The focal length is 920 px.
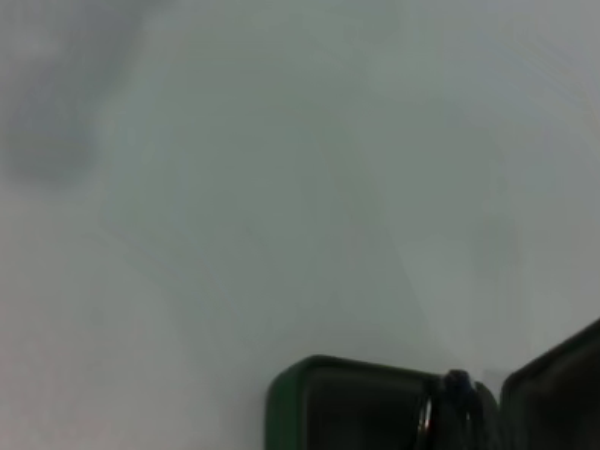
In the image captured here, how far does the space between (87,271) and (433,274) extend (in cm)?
10.0

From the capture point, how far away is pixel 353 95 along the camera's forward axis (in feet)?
0.864

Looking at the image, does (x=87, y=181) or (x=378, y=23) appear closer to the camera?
(x=87, y=181)

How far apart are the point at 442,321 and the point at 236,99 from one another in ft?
0.267

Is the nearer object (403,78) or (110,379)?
(110,379)

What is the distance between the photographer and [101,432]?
187 millimetres

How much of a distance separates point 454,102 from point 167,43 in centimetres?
9.8

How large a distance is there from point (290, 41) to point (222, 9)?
0.022 metres

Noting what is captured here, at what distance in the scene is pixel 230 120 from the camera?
235mm

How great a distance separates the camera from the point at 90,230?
20.2 centimetres

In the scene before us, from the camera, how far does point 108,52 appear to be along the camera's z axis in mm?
222

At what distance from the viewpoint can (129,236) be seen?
207 mm

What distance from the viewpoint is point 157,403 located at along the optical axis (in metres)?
0.195

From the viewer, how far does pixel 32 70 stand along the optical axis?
209mm

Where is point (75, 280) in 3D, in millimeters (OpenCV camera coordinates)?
(-48, 12, 196)

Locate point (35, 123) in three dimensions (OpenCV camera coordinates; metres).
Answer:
(-0.059, -0.022, 0.204)

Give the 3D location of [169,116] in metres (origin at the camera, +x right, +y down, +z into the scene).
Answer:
(-0.032, -0.027, 0.225)

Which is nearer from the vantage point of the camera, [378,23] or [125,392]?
[125,392]

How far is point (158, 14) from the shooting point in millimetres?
235

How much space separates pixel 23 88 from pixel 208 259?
2.23 inches

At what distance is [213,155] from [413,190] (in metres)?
0.065
